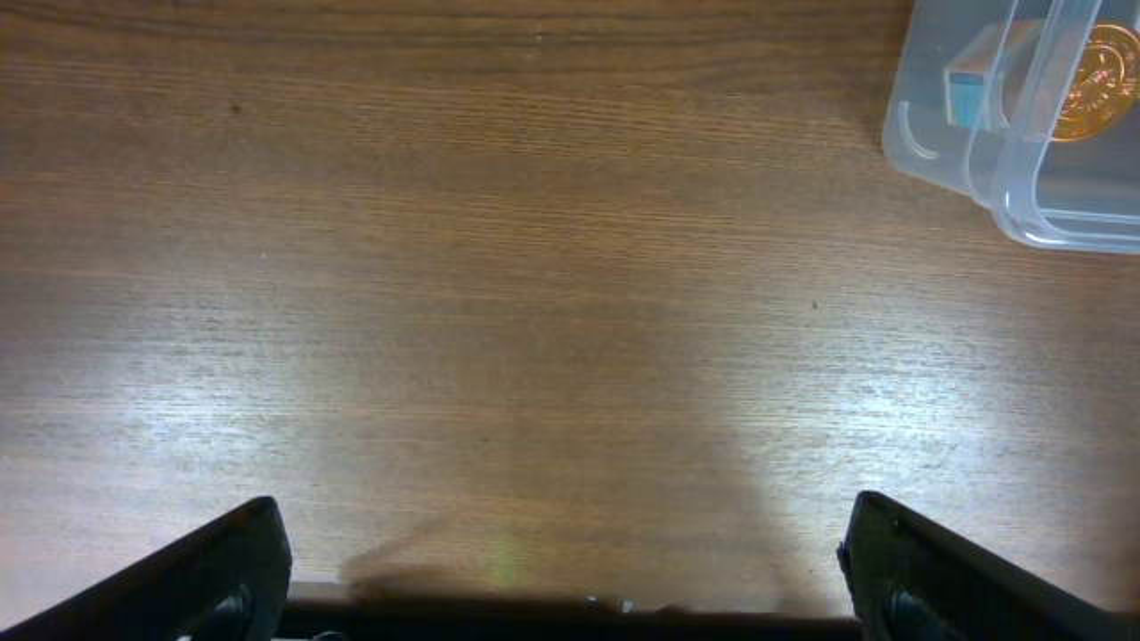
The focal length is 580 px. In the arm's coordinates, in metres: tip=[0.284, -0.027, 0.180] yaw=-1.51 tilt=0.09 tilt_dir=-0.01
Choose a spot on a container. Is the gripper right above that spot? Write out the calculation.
Container: at (1058, 187)
Where the gripper would land: (568, 248)
Gap right in the image ≈ 0.226 m
Gap up in the image ≈ 0.030 m
Image right, in the arm's axes = (cos(yaw), sin(yaw)) = (cos(-1.51), sin(-1.51)) = (0.061, -0.998)
Image up, in the arm's axes = (-sin(yaw), cos(yaw)) = (0.998, 0.061)
Move = gap right × image right + gap up × image up = 0.226 × (0.061, -0.998) + 0.030 × (0.998, 0.061) = (0.044, -0.224) m
Target = tip + move = (0.284, -0.027) + (0.044, -0.224) = (0.328, -0.251) m
Distance to move = √(0.044² + (-0.224)²) = 0.228 m
Lined up (within 0.02 m)? 0.228 ≥ 0.02, so no
